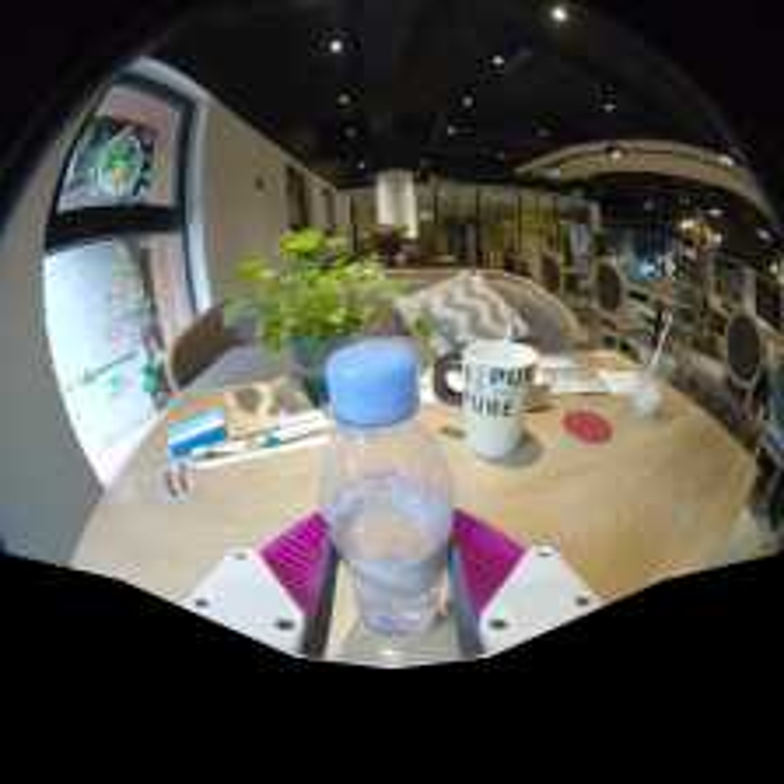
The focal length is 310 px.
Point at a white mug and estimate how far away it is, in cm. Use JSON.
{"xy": [498, 397], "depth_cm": 32.9}
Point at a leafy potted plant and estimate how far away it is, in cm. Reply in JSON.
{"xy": [316, 302], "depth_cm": 46.6}
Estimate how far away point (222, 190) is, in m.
1.491
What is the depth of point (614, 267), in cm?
181.6
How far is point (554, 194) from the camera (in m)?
4.808
